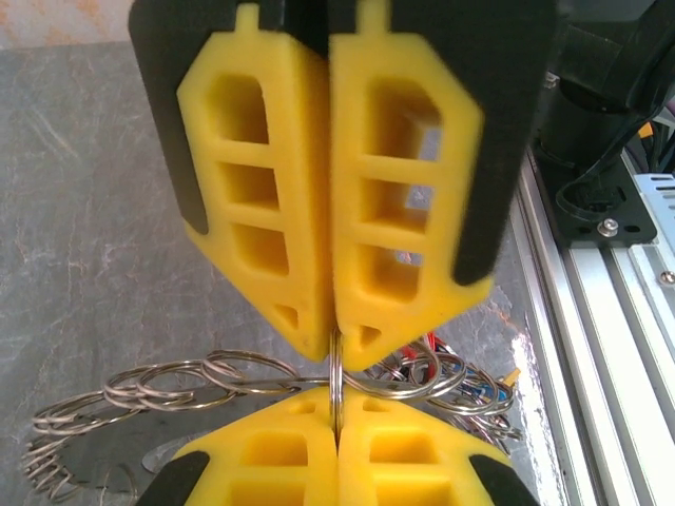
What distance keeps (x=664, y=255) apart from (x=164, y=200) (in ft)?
1.34

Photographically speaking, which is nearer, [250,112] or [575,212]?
[250,112]

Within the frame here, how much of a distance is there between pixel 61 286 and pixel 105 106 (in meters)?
0.24

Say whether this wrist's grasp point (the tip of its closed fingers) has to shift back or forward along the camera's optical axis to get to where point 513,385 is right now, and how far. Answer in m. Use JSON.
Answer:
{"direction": "forward", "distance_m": 0.164}

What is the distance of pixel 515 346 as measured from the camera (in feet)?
0.90

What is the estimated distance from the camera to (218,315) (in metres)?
0.31

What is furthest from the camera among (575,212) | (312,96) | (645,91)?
(575,212)

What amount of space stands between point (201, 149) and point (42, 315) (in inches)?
13.21

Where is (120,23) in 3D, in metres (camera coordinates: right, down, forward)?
(-0.309, -0.337, 0.601)

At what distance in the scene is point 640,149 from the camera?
36.0 cm

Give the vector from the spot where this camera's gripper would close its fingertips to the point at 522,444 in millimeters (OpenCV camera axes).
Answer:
(111, 77, 148)

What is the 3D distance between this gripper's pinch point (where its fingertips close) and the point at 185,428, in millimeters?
201

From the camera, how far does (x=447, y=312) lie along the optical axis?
0.07m

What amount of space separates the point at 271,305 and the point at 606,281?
299 millimetres

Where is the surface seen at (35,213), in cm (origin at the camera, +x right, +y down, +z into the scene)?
(-28.1, -3.8, 38.8)

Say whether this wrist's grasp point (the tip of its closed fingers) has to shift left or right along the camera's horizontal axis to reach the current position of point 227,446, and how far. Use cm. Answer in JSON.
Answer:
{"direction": "left", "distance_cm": 1.8}

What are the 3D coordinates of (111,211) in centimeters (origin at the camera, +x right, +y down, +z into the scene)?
(-20.3, -3.9, 37.9)

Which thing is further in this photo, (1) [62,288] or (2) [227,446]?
(1) [62,288]

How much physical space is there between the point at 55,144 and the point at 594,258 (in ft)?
1.73

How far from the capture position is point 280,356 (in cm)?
28.6

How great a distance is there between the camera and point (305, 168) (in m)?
0.06

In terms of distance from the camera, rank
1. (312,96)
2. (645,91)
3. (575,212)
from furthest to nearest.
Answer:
(575,212), (645,91), (312,96)

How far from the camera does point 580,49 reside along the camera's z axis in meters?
0.26

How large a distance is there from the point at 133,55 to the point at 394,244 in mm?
599

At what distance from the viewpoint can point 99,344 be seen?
30.4 cm

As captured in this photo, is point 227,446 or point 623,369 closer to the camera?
point 227,446

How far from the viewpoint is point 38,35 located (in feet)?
2.04
